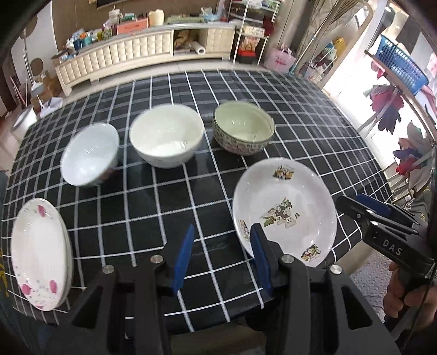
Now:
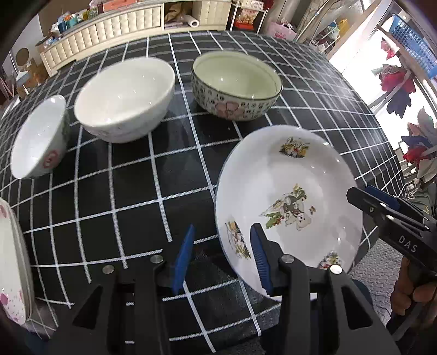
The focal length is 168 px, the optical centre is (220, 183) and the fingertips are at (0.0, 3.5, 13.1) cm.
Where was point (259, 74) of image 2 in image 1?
[260, 119]
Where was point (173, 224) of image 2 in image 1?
[202, 223]
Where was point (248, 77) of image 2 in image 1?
[252, 121]
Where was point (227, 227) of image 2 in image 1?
[239, 223]
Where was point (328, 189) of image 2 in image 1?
[309, 201]
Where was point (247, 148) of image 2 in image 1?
[251, 174]
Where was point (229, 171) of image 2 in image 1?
[240, 188]
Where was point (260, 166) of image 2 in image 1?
[259, 185]
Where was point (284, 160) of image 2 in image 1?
[276, 181]
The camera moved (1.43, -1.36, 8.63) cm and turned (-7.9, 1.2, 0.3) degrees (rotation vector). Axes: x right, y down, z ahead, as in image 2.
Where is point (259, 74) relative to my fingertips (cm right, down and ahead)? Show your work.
Match in image 1: (260, 119)
Lens distortion: too large to triangulate
Estimated depth ~ 18.2 cm
Right of the camera ~ 5.1 cm
Down from the camera ~ -14.2 cm
Offset = (right, down, depth) - fingertips = (5.1, -14.2, 18.2) - (0.0, 3.5, 13.1) = (5.1, -17.7, 5.1) cm
Between the fingers? no
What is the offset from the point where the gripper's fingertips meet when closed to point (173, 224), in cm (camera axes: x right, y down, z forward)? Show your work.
Match in image 1: (202, 223)
Lens distortion: too large to triangulate
Estimated depth ~ 14.6 cm
Right of the camera ~ -4.4 cm
Down from the camera ~ 3.8 cm
Offset = (right, down, depth) - fingertips = (-4.4, 3.8, 14.6) - (0.0, 3.5, 13.1) = (-4.4, 0.3, 1.5) cm
Between the fingers? maybe
